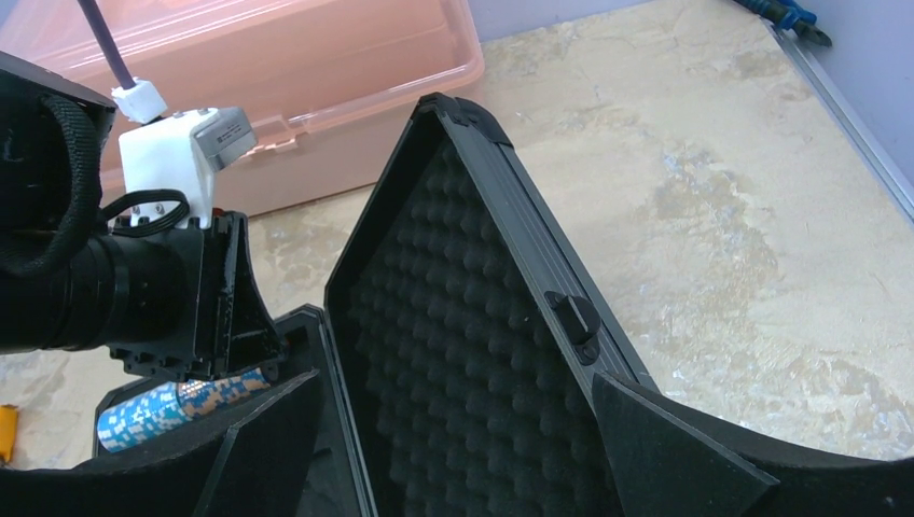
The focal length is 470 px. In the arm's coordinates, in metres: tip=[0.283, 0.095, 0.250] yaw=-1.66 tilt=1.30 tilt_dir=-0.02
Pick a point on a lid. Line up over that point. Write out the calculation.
Lid: pixel (474, 325)
Where the gripper would land: (509, 443)
Offset right in the picture ≈ -0.013 m
Offset up in the picture ≈ 0.061 m
Picture right, in the arm's axes = (cos(yaw), sin(yaw)) = (cos(-1.66), sin(-1.66)) = (-0.089, -0.996)
Picture up, in the arm's axes = (-sin(yaw), cos(yaw)) = (0.996, -0.089)
Move = offset right × picture right + offset up × picture up = -0.013 × (-0.089, -0.996) + 0.061 × (0.996, -0.089) = (0.062, 0.008) m
Target = tip + move = (0.283, 0.095) + (0.062, 0.008) = (0.345, 0.103) m
Length of the move = √(0.062² + 0.008²) = 0.063 m
Already lined up (within 0.02 m)? 0.063 ≥ 0.02, so no
